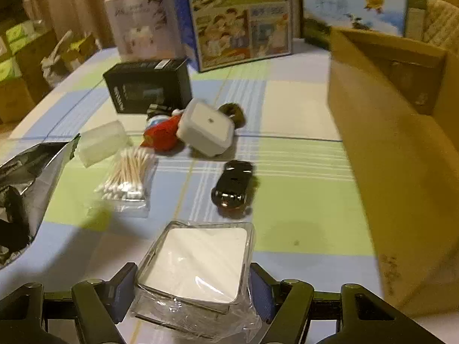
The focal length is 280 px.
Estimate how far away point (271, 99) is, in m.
0.410
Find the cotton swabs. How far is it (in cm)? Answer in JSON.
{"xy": [127, 181], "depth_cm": 30.5}
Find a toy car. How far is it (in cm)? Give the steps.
Pixel: (232, 184)
Edges: (217, 181), (248, 187)
Apparent size = √((248 - 217)² + (187 - 181)²) = 32 px
Physical size ≈ 3.1 cm
Distance from the camera = focal length · physical size / apparent size = 280 · 3.1 / 32 = 27.1 cm
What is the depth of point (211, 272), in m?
0.136
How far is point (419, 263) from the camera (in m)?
0.131
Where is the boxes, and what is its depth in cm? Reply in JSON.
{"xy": [237, 5], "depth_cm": 42.5}
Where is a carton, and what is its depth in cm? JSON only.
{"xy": [418, 174], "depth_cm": 13.5}
